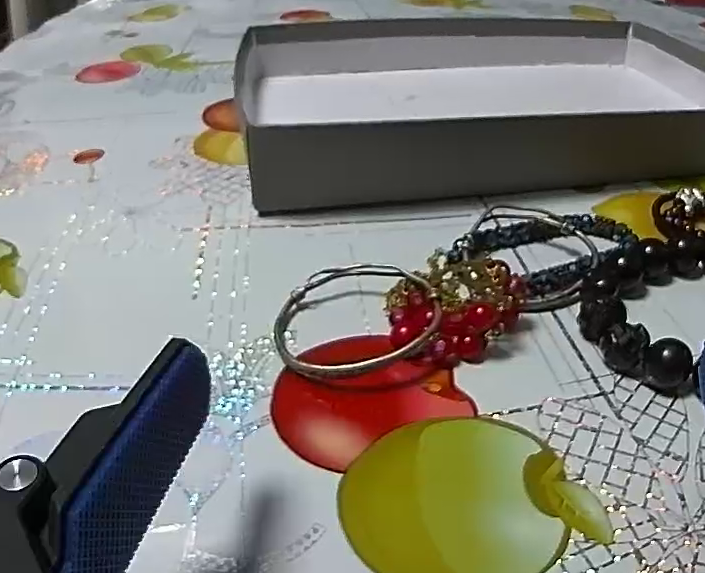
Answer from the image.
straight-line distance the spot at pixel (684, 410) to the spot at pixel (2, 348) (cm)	21
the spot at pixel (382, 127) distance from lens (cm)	23
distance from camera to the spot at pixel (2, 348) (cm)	18
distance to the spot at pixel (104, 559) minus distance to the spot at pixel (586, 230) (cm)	-15
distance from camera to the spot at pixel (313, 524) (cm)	13
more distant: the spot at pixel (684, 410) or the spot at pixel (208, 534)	spot at pixel (684, 410)
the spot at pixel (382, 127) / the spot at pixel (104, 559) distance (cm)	19
